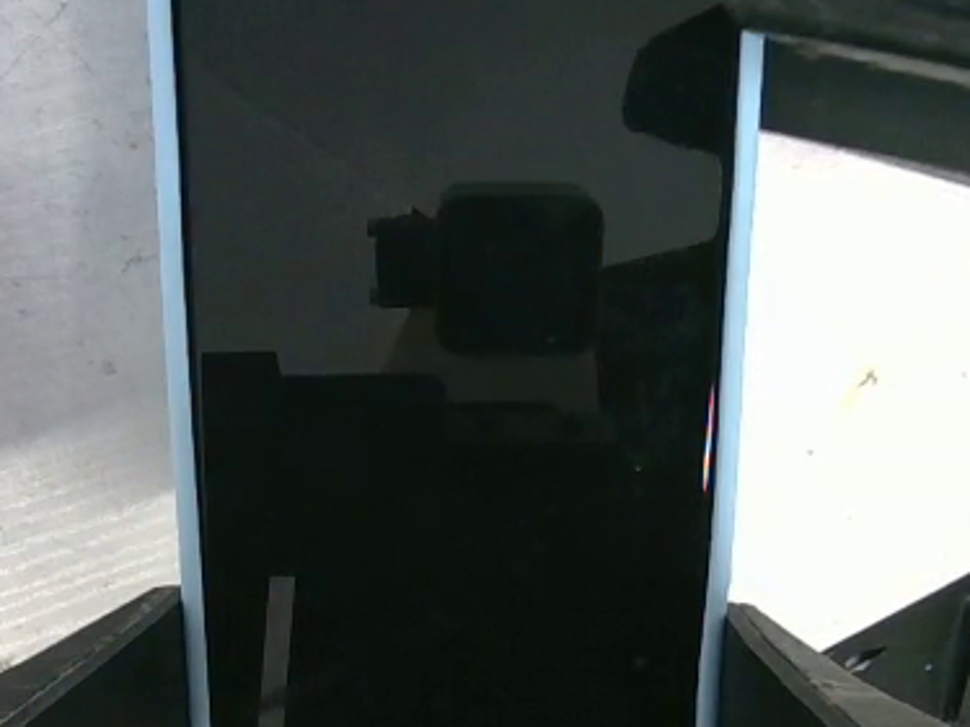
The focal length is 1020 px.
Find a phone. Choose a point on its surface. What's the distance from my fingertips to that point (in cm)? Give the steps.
Where the fingertips would meet: at (452, 618), depth ≈ 14.9 cm
Phone: at (453, 518), depth ≈ 12.3 cm
Forward = object depth - fingertip depth = 12.3 - 14.9 = -2.6 cm
Right of the fingertips ≈ 0.1 cm
Down from the fingertips ≈ -1.5 cm
Straight-line distance = √(forward² + right² + down²) = √((-2.6)² + 0.1² + (-1.5)²) = 3.0 cm
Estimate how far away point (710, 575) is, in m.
0.126
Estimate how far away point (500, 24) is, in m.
0.110
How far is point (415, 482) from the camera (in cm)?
12.2
